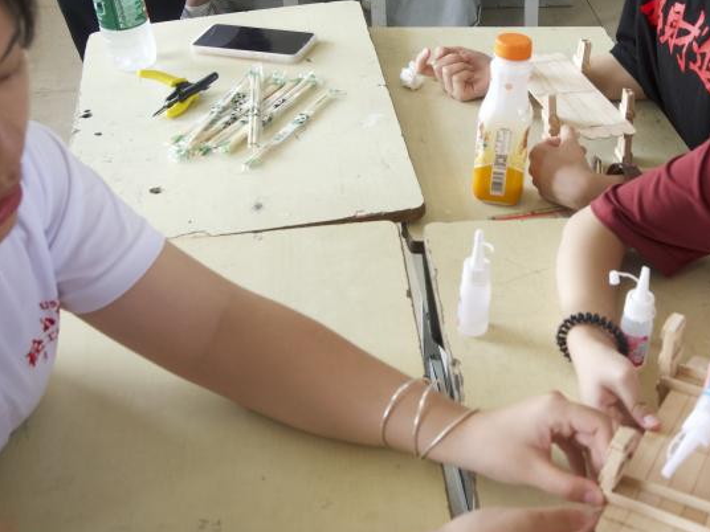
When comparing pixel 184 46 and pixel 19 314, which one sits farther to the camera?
pixel 184 46

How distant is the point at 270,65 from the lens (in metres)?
1.82

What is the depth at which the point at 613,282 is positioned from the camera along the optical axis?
4.11 feet

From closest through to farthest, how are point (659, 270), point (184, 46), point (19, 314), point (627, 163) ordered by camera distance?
1. point (19, 314)
2. point (659, 270)
3. point (627, 163)
4. point (184, 46)

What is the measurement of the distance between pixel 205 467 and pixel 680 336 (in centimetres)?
53

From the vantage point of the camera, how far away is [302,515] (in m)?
1.02

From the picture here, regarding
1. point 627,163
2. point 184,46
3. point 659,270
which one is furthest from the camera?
point 184,46

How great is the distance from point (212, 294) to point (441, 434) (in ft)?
1.00

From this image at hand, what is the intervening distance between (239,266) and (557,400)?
50 cm

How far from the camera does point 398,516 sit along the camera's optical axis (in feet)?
3.32

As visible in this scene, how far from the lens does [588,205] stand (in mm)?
1384

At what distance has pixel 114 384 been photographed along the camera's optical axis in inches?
47.2

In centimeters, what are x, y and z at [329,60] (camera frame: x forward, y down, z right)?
(183, -37, -4)

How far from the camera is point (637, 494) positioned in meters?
0.96

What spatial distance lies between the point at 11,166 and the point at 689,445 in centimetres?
65

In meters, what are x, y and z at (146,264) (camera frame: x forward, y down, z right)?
(1.15, 0.00, -0.22)

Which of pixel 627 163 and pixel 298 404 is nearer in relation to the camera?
pixel 298 404

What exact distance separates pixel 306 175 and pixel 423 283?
9.9 inches

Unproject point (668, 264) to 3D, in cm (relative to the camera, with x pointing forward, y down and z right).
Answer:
(131, 0, 41)

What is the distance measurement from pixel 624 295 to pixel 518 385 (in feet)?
0.74

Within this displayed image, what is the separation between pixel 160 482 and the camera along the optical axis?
42.2 inches

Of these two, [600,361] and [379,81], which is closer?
[600,361]

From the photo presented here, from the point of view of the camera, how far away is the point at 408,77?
1.79 metres
